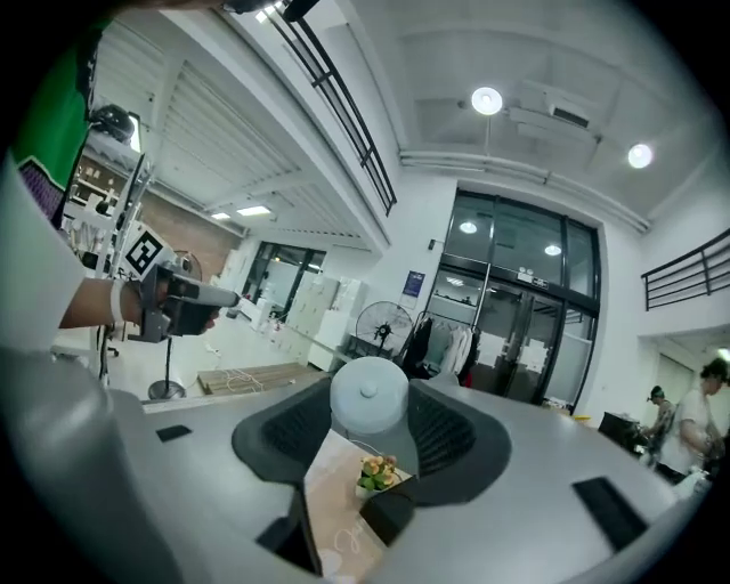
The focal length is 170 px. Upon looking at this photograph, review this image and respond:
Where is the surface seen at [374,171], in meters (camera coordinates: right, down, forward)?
(0.109, -2.239, 2.687)

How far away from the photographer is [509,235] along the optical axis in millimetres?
2999

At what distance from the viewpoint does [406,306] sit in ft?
10.178

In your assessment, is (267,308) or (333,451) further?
(267,308)

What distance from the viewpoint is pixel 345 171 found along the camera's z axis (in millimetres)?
1823

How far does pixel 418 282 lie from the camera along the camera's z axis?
3127 mm

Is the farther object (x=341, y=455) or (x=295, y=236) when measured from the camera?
(x=295, y=236)

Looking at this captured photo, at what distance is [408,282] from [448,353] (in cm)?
143.1

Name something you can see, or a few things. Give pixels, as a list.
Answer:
- tape measure [368,395]

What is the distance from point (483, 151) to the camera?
118.04 inches

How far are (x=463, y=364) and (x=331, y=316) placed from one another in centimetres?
232.0

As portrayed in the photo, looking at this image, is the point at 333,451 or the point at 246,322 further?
the point at 246,322

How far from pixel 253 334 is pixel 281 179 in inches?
137.91

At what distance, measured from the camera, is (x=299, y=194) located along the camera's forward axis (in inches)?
103.30

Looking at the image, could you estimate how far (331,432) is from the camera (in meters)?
0.575

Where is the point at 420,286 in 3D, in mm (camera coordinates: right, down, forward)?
(948, -192, 3096)

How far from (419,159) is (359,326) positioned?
13.010 ft

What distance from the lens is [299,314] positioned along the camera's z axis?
340.3 centimetres
